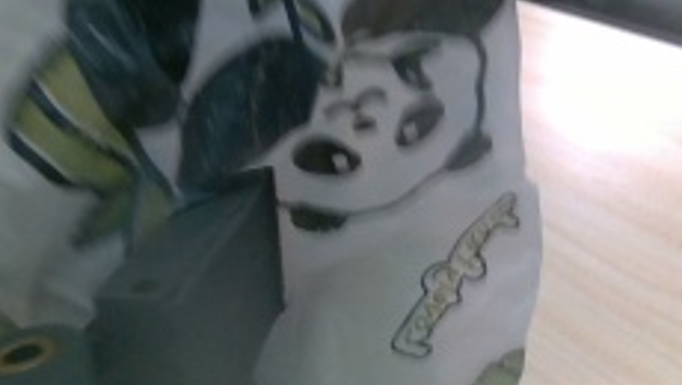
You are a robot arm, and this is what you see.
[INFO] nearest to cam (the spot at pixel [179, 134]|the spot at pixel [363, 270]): The spot at pixel [179, 134].
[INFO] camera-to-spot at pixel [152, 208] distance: 9.0 centimetres.
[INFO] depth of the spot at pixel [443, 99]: 9.9 centimetres.
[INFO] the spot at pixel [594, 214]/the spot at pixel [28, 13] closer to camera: The spot at pixel [28, 13].
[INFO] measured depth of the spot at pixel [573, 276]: 33.1 centimetres.
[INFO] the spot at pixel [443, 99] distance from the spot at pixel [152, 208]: 4.5 centimetres.
